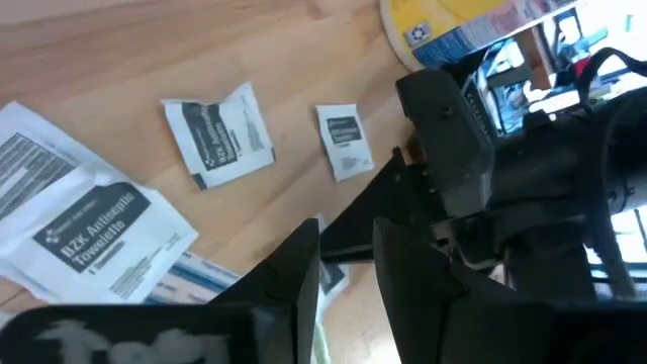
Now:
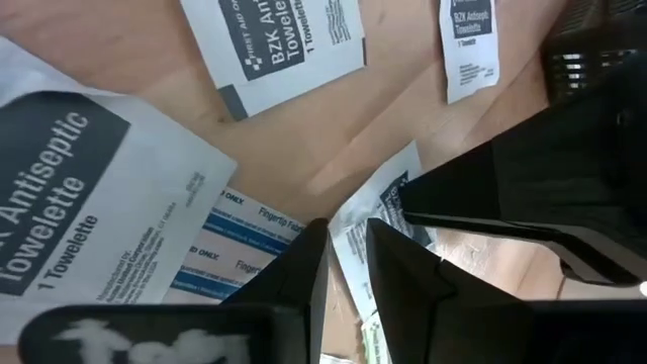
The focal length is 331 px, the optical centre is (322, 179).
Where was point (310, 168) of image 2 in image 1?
[245, 218]
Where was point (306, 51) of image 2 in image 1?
[238, 155]
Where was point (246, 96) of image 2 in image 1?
[206, 178]
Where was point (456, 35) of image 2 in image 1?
[334, 142]
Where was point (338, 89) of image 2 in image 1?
[259, 174]
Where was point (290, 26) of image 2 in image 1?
[228, 144]
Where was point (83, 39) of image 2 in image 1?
[130, 155]
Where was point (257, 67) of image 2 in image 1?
[212, 164]
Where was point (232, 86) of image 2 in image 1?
[199, 173]
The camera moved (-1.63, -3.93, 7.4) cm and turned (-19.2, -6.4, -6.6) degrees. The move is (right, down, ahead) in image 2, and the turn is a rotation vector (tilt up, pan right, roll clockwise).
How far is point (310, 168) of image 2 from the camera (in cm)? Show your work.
In image 1: (245, 218)
Lens distortion: small
Without the rotation = (245, 218) rotated by (19.2, 6.4, 6.6) degrees = (285, 99)
Shift in y = 99 − 168 = -69 px
Pixels from centre = 99 − 179 = -80 px
Depth = (focal length × move down − pixels from centre × move ahead) / shift = (331 × (-3.93) − (-80) × 7.4) / (-69) = (-1300.83 − (-592)) / (-69) = -708.83 / (-69) = 10.3 cm
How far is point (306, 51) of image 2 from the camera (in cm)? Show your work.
In image 1: (238, 155)
Lens distortion: small
Without the rotation = (238, 155) rotated by (19.2, 6.4, 6.6) degrees = (281, 30)
Shift in x = 281 − 306 = -25 px
Pixels from centre = 281 − 322 = -41 px
Depth = (focal length × move right − pixels from centre × move ahead) / shift = (331 × (-1.63) − (-41) × 7.4) / (-25) = (-539.53 − (-303.4)) / (-25) = -236.13 / (-25) = 9.4 cm
